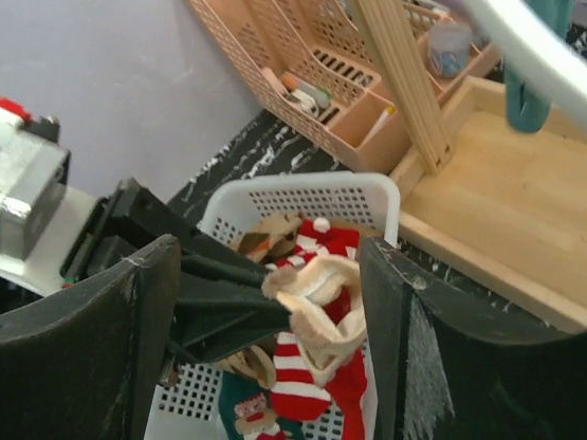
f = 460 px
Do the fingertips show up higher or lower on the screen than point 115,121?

lower

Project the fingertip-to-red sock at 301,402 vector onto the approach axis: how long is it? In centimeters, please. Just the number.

6.9

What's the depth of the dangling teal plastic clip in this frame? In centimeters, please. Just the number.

17.1

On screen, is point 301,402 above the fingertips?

no

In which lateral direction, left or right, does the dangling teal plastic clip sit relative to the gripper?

right

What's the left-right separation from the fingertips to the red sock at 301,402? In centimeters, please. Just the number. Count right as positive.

+2.1

